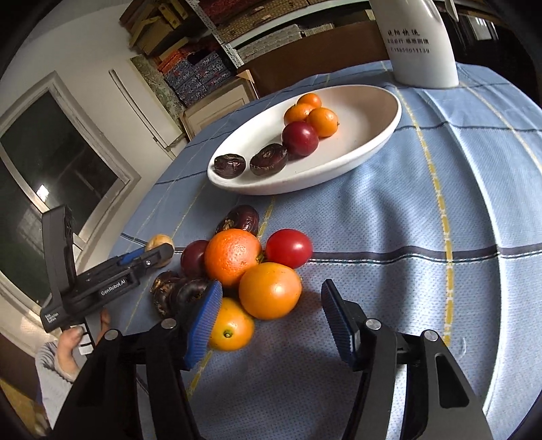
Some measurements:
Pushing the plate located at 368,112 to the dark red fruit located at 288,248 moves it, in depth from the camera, closer
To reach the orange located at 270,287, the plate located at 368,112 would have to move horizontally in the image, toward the left.
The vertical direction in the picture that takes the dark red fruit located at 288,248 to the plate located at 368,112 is up.
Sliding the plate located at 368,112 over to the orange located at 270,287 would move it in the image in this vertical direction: down.
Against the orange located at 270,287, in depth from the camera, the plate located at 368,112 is farther.
